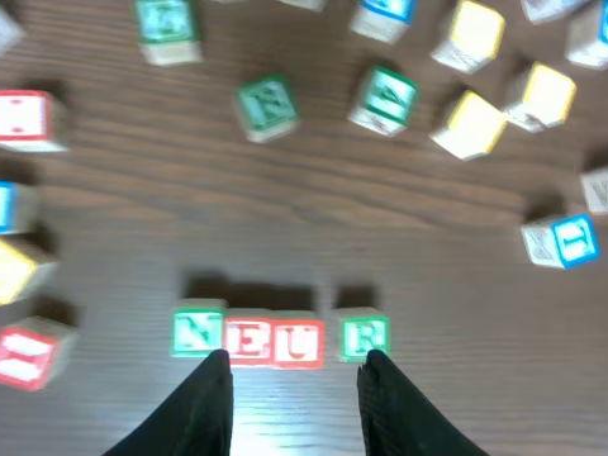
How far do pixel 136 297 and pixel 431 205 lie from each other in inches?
8.45

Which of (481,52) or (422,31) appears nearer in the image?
(481,52)

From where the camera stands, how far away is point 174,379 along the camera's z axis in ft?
0.894

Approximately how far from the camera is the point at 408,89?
0.266m

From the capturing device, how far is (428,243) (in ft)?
0.984

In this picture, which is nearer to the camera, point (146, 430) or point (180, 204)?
point (146, 430)

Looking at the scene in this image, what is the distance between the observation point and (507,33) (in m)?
0.310

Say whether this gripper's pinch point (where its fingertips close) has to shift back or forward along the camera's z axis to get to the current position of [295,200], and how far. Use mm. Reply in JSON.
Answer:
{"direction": "forward", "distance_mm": 190}

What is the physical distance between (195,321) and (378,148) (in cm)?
17.0

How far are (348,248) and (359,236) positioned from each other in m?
0.012

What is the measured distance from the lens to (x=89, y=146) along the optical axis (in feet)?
0.867

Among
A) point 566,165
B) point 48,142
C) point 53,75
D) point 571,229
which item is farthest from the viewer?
point 566,165

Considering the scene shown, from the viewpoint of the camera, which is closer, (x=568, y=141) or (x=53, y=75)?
(x=53, y=75)

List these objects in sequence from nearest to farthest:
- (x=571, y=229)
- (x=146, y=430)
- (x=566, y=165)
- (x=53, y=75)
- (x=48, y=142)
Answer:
(x=146, y=430), (x=48, y=142), (x=53, y=75), (x=571, y=229), (x=566, y=165)

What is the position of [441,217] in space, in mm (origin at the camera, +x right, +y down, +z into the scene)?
(100, -8, 302)

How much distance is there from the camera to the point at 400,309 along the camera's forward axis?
29.7 cm

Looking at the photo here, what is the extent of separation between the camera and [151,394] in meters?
0.270

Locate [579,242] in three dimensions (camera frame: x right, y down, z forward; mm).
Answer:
(189, 10, 285)

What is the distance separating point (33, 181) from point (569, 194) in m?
0.382

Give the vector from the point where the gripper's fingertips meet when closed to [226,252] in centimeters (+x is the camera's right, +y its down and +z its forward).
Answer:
(-4.9, -1.7, 18.3)

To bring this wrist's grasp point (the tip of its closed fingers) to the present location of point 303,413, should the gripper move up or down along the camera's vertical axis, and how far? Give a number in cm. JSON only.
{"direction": "down", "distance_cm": 9.6}

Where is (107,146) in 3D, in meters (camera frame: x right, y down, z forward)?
(-0.130, -0.054, 0.266)

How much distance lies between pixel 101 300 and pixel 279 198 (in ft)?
0.444

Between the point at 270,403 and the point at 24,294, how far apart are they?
0.565 feet

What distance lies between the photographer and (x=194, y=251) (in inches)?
10.81

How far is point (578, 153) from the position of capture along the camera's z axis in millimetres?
319

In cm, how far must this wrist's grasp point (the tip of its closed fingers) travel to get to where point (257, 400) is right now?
20.7
